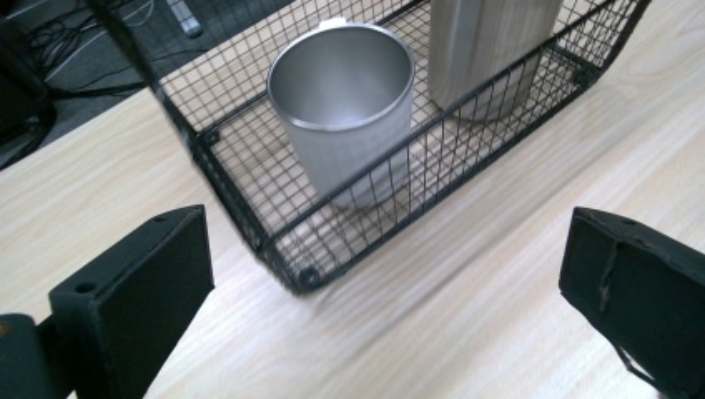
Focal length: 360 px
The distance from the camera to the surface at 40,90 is 52.2 inches.
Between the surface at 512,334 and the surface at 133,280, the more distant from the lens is the surface at 512,334.
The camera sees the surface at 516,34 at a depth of 9.7 inches.
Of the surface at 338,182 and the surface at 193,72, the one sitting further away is the surface at 193,72.
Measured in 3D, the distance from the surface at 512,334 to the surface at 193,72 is 16.1 inches.
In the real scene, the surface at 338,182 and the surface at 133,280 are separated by 7.3 inches, point to point.
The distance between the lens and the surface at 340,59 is 9.7 inches.
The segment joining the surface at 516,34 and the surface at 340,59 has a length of 4.8 inches.
